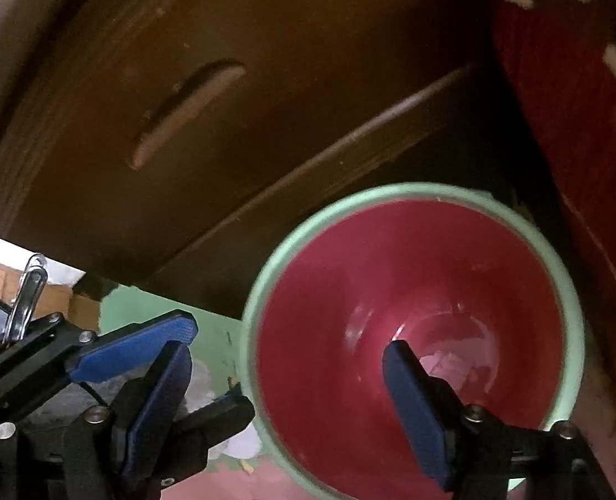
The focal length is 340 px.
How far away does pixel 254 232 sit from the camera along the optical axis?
1.034 ft

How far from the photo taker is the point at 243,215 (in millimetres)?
291

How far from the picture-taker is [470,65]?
20.5 centimetres

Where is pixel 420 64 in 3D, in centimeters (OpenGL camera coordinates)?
(7.9, 12.8, -20.1)

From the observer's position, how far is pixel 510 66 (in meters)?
0.18

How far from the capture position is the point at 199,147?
0.22 meters

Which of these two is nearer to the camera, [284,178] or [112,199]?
[112,199]

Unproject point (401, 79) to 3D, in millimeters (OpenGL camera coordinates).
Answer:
(66, 118, -210)

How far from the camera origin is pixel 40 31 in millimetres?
101

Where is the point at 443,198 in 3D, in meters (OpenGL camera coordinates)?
(0.103, 0.039, -0.243)

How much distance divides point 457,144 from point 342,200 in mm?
119

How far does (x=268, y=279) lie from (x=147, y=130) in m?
0.16

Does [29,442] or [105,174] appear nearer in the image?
[29,442]

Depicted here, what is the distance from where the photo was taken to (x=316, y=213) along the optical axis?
0.31m

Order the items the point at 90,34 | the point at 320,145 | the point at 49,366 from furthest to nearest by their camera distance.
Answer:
1. the point at 320,145
2. the point at 90,34
3. the point at 49,366

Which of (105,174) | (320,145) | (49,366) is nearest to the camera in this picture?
(49,366)

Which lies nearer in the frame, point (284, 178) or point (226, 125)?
point (226, 125)

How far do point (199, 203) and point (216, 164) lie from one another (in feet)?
0.14

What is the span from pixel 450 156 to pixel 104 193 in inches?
11.45

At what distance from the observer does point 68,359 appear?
0.10 metres

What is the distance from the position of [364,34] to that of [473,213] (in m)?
0.14

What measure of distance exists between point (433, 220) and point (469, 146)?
0.09m

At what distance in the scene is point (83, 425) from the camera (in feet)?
0.20
